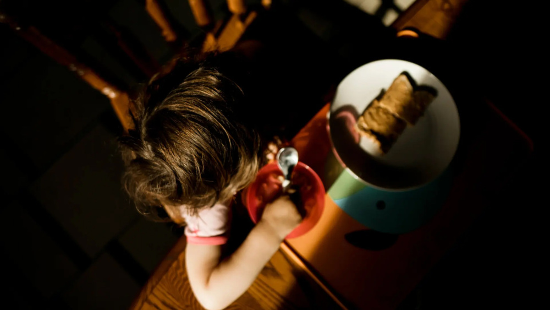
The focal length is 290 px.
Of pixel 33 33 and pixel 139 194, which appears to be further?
pixel 139 194

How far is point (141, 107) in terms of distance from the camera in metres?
0.66

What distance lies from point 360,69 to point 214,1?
89 cm

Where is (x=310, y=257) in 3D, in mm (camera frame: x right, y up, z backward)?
(75, -215, -603)

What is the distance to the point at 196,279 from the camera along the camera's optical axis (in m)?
0.63

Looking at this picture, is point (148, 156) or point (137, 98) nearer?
point (148, 156)

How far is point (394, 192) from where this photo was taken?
1.95ft

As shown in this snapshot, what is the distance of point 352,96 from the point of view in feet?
2.02

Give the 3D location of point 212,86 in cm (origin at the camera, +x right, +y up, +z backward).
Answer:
(-13, 14, -60)

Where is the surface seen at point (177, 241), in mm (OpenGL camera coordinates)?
(-230, -205, -675)

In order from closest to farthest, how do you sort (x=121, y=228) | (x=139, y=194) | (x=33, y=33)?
(x=33, y=33), (x=139, y=194), (x=121, y=228)

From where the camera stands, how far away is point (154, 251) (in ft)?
3.64

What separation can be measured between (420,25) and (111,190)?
120 cm

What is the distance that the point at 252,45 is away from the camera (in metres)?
0.77

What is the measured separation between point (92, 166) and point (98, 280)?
447 millimetres

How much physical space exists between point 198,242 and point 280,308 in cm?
23

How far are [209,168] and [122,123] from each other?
39cm

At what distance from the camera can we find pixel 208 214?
656mm

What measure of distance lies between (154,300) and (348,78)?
63 cm

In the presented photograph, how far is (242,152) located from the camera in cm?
61

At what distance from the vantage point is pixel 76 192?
1.16 m

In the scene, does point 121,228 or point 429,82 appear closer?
point 429,82

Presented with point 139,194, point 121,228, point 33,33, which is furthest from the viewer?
point 121,228
